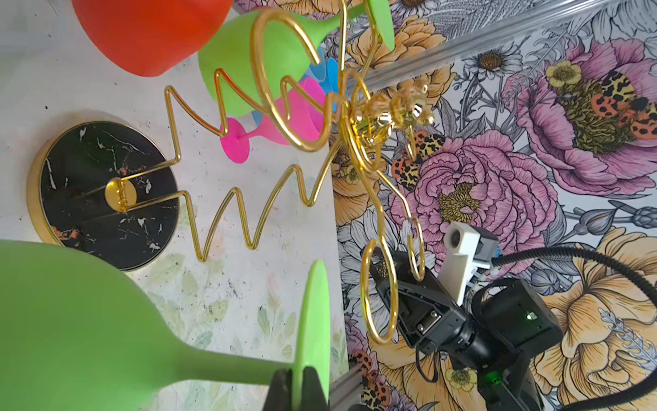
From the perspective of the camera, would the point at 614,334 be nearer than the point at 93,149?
No

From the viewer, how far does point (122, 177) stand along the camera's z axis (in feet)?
1.103

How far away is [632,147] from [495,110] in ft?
0.847

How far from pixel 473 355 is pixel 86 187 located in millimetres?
481

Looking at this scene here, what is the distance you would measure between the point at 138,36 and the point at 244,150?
0.370 metres

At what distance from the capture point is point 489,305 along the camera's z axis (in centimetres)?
43.1

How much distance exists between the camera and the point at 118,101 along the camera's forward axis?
36.7 cm

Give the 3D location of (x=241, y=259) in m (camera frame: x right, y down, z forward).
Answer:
(-0.145, 0.081, 0.521)

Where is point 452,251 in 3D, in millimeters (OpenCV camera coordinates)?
(144, 51, 406)

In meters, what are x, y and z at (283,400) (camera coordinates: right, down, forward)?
(-0.011, 0.044, 0.079)

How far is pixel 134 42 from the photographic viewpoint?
0.202m

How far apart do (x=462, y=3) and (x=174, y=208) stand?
74.0 cm

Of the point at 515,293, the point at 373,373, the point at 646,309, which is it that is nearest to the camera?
the point at 515,293

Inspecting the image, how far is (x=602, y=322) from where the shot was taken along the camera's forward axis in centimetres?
70.7

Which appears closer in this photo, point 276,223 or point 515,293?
point 515,293

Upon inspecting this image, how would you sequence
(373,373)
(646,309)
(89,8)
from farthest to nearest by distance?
(373,373)
(646,309)
(89,8)

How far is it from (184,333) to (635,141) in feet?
2.945

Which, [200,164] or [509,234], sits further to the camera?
[509,234]

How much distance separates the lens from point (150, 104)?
1.337 feet

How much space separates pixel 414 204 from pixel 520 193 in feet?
0.764

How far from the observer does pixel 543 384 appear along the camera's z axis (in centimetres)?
73.4

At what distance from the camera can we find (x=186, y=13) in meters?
0.196

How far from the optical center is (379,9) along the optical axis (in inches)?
10.21
